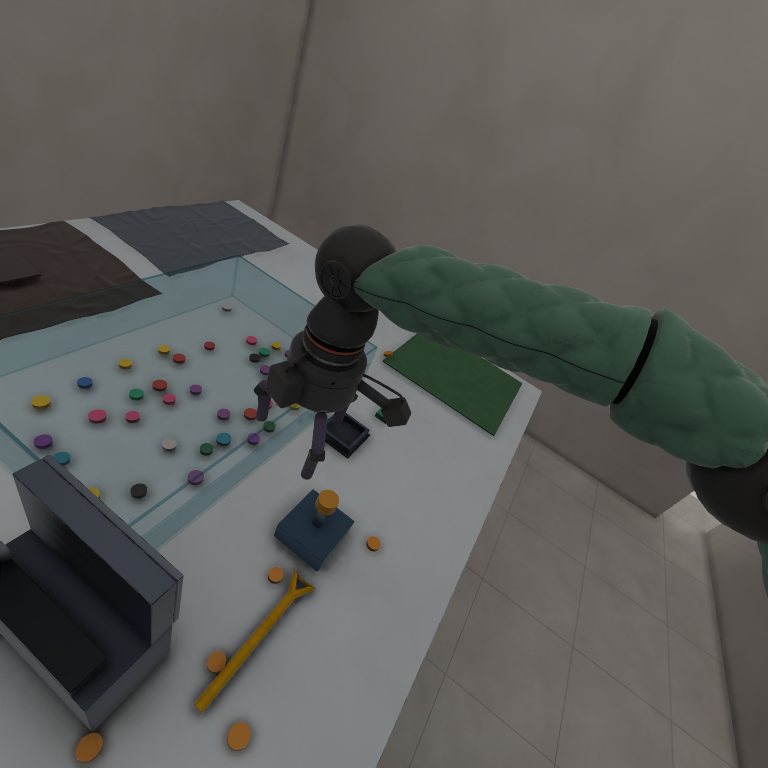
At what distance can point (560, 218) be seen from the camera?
193.9 cm

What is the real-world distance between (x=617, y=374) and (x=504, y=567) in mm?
1703

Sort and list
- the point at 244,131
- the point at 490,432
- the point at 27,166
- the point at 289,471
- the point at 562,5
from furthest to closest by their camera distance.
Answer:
the point at 244,131 > the point at 562,5 > the point at 27,166 > the point at 490,432 > the point at 289,471

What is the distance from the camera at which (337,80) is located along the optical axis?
84.99 inches

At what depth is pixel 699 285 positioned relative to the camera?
1795 millimetres

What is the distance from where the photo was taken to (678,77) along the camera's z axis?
5.116 feet

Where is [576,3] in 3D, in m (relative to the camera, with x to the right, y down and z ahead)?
(0.734, -1.451, 1.607)

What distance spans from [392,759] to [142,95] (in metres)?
2.443

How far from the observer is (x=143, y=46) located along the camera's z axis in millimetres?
1573

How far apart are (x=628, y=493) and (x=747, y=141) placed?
170.3 centimetres

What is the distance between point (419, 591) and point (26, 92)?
1903 millimetres

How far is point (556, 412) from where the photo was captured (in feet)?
7.721

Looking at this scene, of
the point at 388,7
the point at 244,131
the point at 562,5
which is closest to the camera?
the point at 562,5

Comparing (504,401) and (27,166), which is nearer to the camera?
(504,401)

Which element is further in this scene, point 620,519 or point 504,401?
point 620,519

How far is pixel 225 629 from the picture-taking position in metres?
0.615

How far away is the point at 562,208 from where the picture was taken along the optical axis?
6.294 ft

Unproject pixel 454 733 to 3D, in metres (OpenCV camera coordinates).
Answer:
(0.211, 1.048, 1.264)

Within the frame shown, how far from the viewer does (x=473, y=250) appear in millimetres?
2193

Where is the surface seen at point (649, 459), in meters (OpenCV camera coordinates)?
(1.395, 0.397, 2.214)

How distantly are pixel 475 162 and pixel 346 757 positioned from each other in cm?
218.0

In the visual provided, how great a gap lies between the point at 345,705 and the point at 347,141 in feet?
7.984

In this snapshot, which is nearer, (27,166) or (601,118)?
(27,166)
